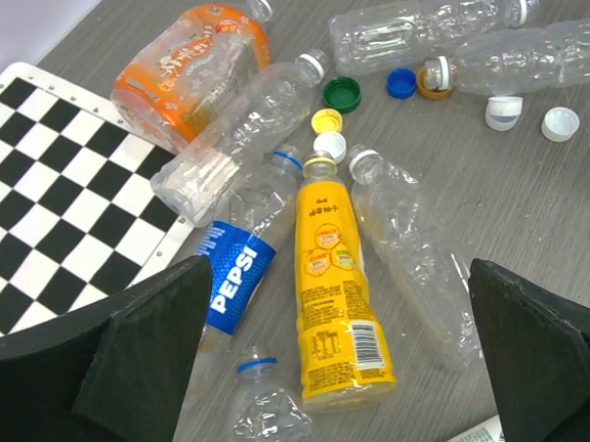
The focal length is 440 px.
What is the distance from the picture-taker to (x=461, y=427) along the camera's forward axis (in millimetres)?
320

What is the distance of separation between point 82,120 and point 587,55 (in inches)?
20.41

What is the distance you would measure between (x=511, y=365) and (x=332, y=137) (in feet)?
1.117

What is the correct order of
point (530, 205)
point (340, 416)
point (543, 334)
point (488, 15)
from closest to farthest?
point (543, 334)
point (340, 416)
point (530, 205)
point (488, 15)

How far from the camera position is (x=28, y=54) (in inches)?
22.69

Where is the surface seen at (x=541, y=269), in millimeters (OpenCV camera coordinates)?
(207, 41, 351)

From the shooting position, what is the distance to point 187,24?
0.468 meters

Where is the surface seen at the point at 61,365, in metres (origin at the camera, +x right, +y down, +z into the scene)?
(-0.037, 0.023, 0.076)

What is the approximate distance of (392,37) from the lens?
418mm

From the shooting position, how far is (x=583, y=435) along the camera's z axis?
0.075 metres

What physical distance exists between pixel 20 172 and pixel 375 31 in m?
0.397

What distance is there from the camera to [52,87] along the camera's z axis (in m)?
0.543

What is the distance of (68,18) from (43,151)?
0.654ft

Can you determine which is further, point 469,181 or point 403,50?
point 403,50

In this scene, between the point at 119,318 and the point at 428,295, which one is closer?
the point at 119,318

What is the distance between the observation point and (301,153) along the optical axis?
1.306ft

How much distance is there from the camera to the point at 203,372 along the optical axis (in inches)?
14.00

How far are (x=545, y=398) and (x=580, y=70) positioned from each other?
15.50 inches

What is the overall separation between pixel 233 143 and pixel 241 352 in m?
0.178

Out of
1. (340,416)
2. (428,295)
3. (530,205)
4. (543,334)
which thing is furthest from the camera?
(530,205)

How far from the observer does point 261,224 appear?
1.203ft

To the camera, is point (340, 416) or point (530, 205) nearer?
point (340, 416)

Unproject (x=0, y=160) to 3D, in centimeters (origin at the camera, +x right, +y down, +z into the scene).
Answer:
(-31.5, -6.6, 51.3)
